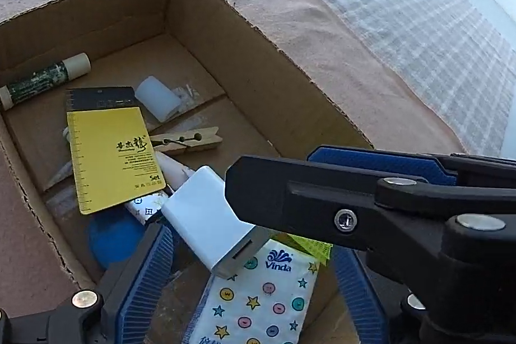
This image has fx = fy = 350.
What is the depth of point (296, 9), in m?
0.37
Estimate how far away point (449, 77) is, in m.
0.45
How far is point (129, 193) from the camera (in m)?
0.17
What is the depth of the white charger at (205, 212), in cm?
17.5
